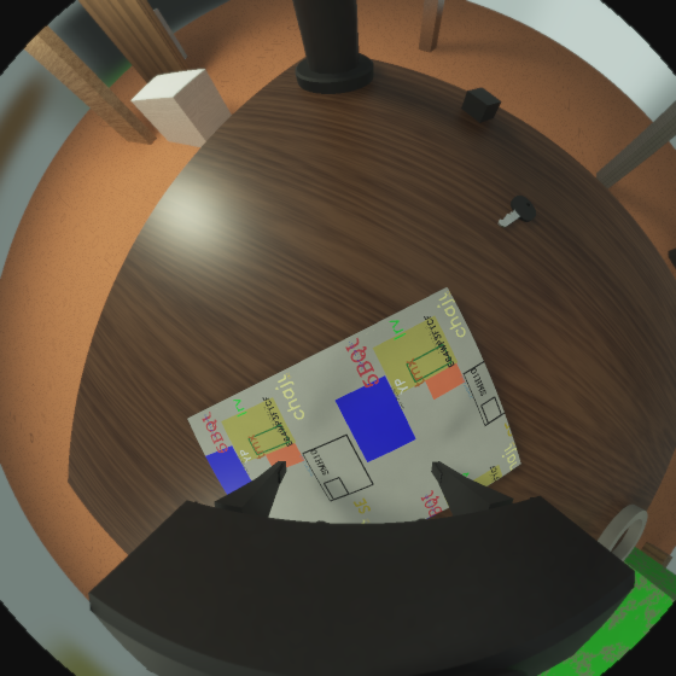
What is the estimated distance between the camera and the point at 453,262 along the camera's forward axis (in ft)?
0.59

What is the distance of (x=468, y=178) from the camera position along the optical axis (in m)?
0.18

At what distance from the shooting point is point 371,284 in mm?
184

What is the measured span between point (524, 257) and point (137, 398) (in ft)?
1.20

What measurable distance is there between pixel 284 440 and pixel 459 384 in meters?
0.12

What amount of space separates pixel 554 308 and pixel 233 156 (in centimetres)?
32.3

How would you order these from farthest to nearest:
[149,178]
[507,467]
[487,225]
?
[149,178]
[487,225]
[507,467]

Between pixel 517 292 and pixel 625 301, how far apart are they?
164 mm

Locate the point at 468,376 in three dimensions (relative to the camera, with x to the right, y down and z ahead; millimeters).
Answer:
(89, 26, 164)

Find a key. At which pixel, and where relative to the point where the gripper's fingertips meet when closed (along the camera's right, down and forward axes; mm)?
(519, 211), offset (142, -189, 24)

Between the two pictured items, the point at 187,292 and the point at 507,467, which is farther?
the point at 187,292

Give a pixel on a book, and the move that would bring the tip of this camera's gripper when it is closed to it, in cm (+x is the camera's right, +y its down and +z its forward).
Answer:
(367, 423), offset (0.6, -2.5, 1.9)

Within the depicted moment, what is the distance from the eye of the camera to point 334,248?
0.617ft

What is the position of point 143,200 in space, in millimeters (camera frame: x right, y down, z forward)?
(-1045, -734, 1022)

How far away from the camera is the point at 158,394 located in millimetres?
194

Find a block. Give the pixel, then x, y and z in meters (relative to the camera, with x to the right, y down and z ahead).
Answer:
(481, 104), at (0.142, -0.231, 0.163)

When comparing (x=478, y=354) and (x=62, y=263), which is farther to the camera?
(x=62, y=263)

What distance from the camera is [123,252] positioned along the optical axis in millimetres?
1007

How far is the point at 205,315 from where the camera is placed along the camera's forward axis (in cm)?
19.4

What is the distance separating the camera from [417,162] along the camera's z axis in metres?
0.19
